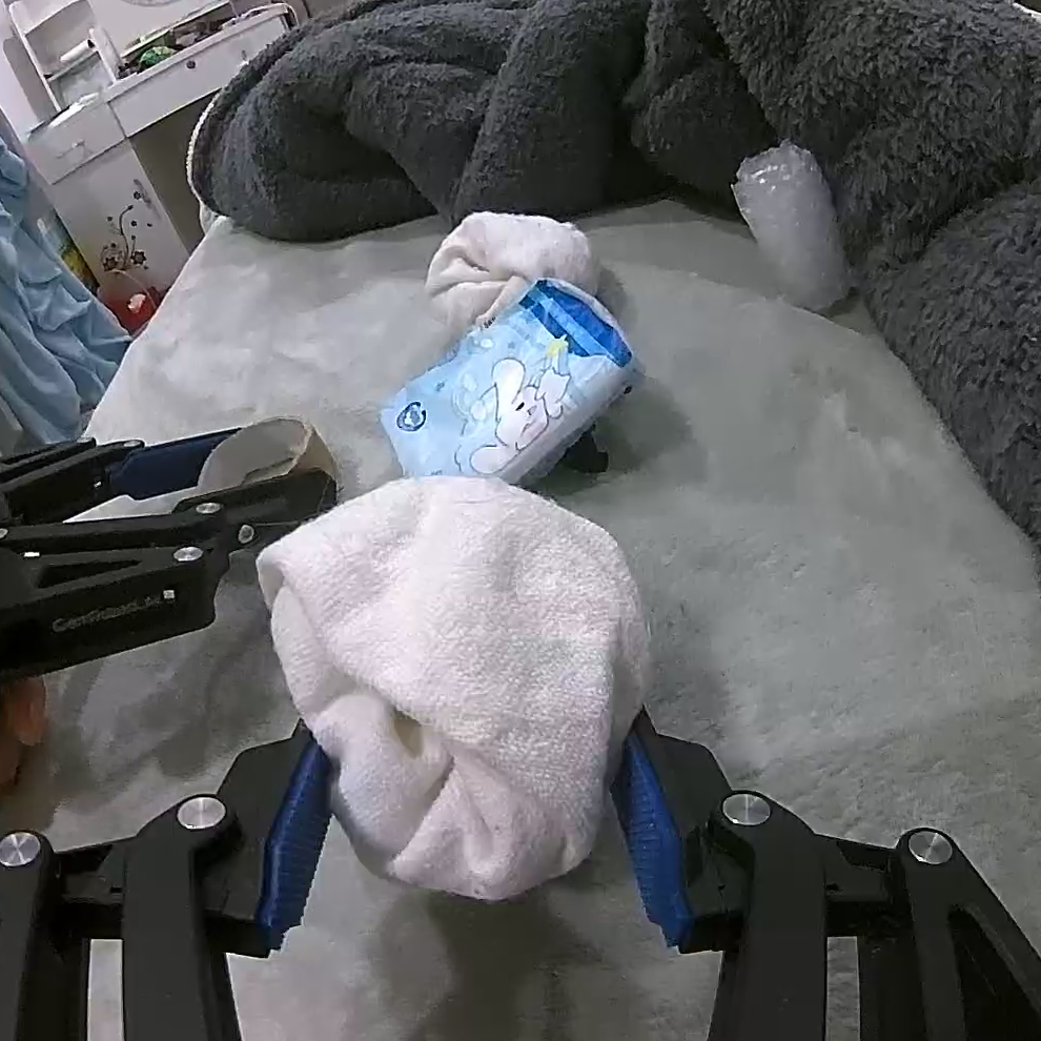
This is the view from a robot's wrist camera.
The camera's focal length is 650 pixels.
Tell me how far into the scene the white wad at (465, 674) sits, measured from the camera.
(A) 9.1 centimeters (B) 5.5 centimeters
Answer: (A)
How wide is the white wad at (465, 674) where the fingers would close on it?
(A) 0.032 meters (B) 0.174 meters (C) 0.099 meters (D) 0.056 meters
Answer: (D)
